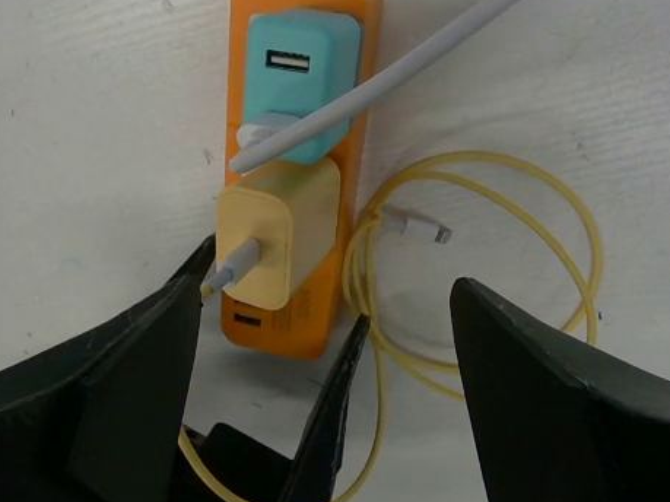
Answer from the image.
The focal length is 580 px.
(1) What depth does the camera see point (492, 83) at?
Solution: ~215 millimeters
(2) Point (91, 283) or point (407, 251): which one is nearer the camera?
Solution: point (407, 251)
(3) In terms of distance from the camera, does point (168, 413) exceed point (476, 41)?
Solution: nope
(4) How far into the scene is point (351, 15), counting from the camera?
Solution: ~185 millimeters
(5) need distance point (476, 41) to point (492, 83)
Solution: ~17 millimeters
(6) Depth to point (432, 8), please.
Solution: ~208 millimeters
